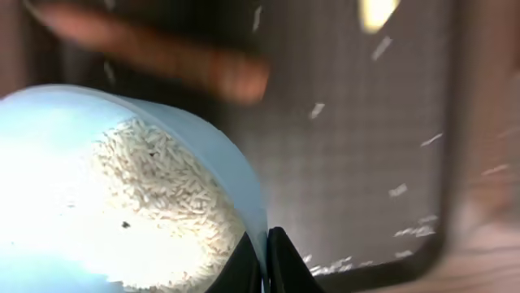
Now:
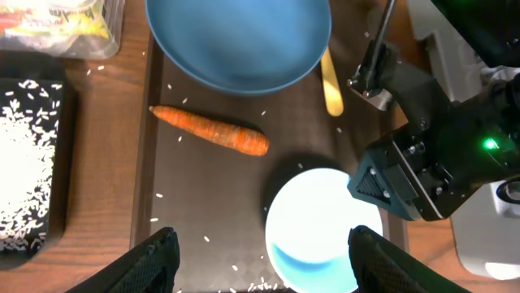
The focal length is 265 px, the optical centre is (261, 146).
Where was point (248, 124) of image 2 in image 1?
[231, 41]
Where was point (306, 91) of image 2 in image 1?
out of view
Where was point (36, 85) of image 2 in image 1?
out of view
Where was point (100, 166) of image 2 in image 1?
out of view
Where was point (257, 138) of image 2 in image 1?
[250, 68]
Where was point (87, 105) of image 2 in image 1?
out of view
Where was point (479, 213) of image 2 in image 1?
out of view
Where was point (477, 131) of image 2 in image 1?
moved
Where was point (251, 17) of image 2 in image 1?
out of view
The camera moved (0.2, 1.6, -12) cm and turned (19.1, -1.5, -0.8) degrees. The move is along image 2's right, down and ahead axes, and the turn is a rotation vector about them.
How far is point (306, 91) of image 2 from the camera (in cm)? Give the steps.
Same point in image 1: out of view, so can't triangulate
Depth by eye ≈ 33.1 cm
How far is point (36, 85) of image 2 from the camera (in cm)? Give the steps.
Same point in image 1: out of view, so can't triangulate
Depth by eye ≈ 27.0 cm
